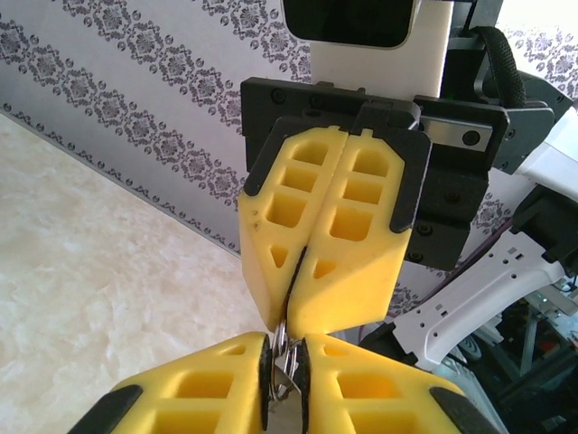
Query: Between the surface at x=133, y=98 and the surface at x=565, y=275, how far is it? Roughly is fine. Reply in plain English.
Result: The 3D distance between the surface at x=565, y=275 and the surface at x=133, y=98 comes to 68 centimeters.
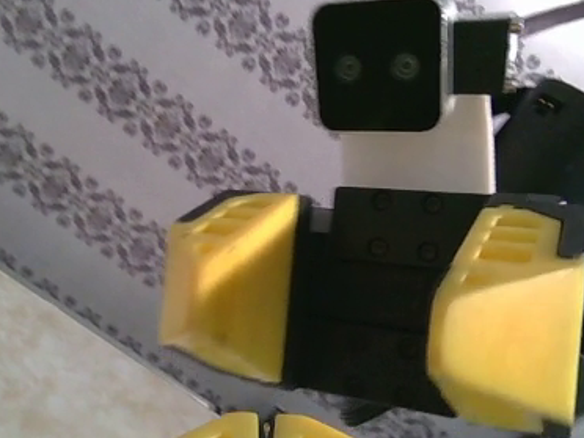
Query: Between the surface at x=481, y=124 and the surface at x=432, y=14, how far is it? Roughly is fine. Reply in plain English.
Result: The 3D distance between the surface at x=432, y=14 and the surface at x=481, y=124 comes to 4 centimeters.
